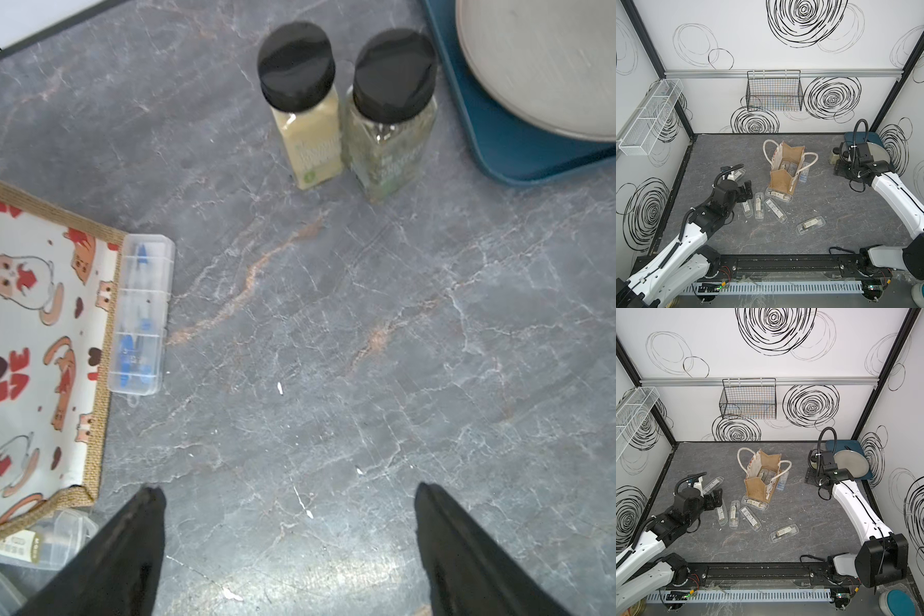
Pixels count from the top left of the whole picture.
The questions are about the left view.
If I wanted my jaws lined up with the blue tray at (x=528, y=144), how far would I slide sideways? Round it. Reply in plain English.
The lateral move that lines the hand up with the blue tray at (x=528, y=144) is 17cm to the right.
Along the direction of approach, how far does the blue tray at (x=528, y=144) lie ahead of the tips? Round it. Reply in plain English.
Depth-wise, along the approach, the blue tray at (x=528, y=144) lies in front of the fingers by 21cm.
